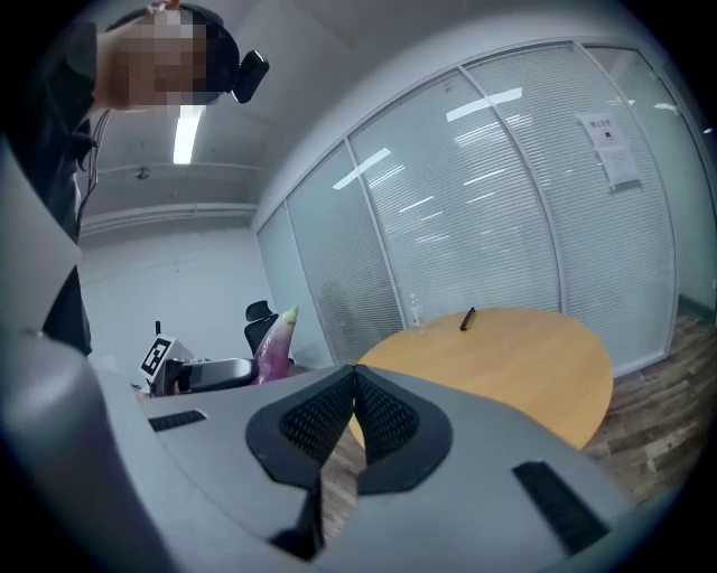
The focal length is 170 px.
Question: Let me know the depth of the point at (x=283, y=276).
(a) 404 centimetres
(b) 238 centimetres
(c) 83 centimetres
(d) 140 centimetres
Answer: b

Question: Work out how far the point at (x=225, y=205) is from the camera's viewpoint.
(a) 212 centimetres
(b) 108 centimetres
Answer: a

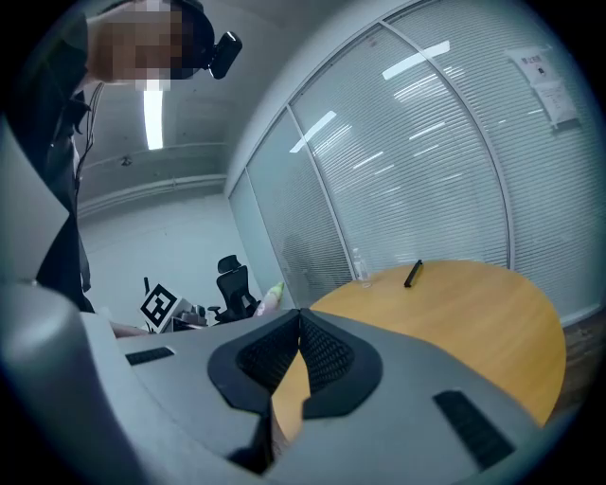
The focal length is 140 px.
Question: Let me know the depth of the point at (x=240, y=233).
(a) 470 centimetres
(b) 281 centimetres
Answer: b

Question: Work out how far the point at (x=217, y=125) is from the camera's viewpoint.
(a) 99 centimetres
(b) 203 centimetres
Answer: b

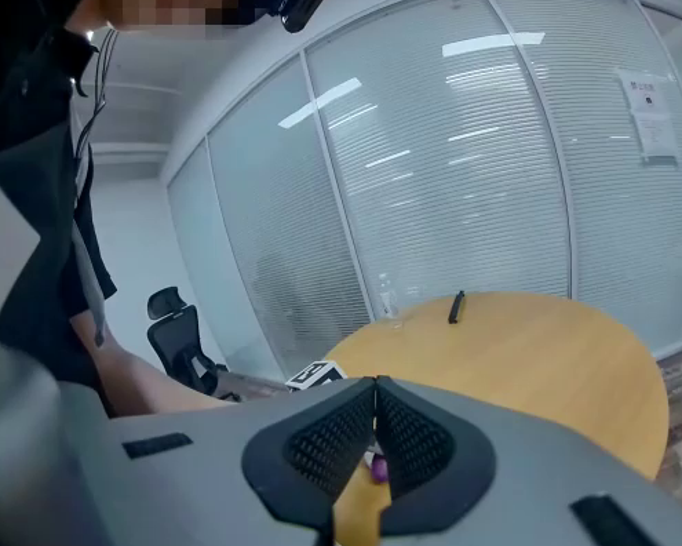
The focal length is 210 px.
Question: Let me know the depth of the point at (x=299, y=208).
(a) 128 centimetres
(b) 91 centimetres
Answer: a

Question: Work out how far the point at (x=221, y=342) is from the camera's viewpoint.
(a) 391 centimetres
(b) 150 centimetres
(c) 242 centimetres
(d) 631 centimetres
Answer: c

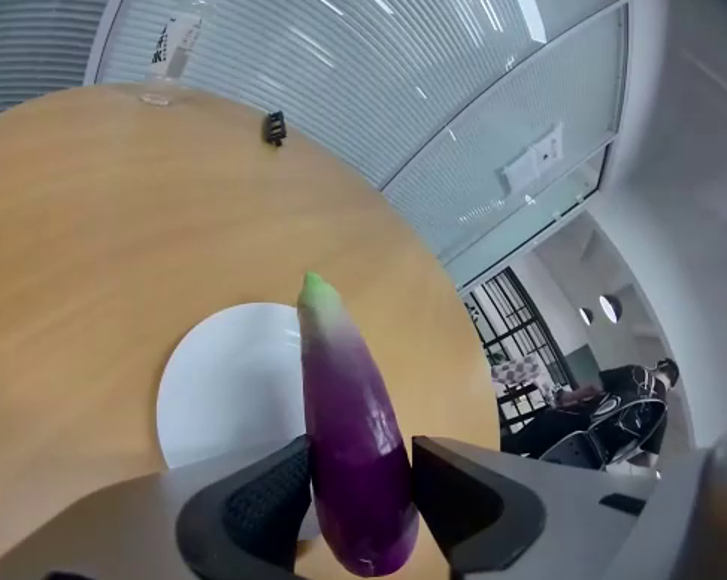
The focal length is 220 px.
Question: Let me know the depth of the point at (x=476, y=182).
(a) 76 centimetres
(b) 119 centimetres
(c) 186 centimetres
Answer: b

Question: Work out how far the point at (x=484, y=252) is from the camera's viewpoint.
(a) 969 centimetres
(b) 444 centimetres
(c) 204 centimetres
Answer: c

